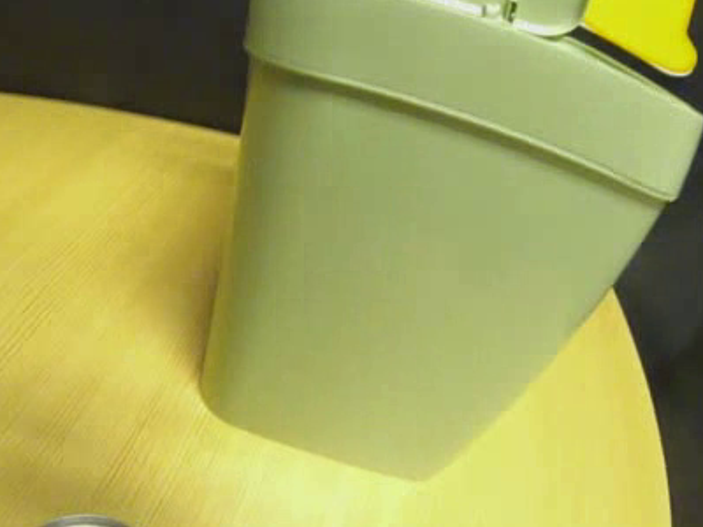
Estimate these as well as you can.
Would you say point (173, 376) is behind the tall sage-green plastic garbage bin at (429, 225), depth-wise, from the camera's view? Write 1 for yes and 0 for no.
1
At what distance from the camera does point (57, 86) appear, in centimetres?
The depth is 65.3 centimetres.
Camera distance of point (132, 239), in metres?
Somewhere near 0.454 metres.
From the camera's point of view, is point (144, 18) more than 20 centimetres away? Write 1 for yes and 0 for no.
1
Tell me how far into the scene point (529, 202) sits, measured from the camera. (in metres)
It's 0.218 metres away.
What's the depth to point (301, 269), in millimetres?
It's roughly 258 millimetres from the lens.
